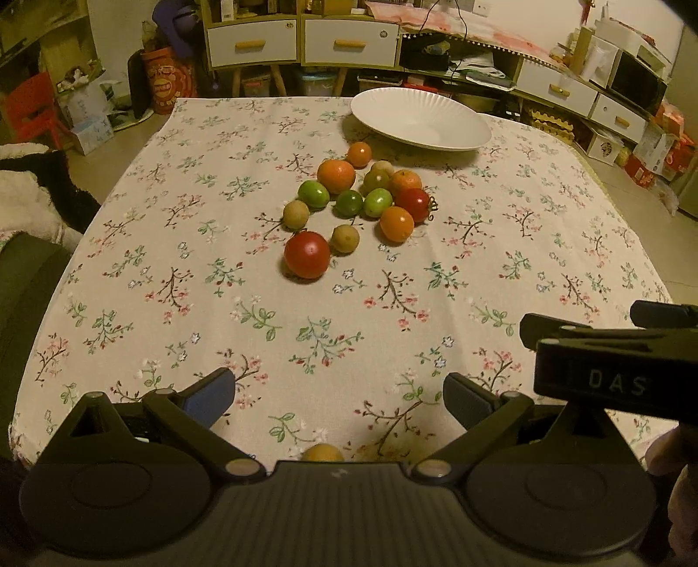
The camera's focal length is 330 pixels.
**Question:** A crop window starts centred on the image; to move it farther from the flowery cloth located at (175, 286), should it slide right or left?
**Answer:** Right

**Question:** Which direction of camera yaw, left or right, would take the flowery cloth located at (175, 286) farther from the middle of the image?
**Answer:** Right

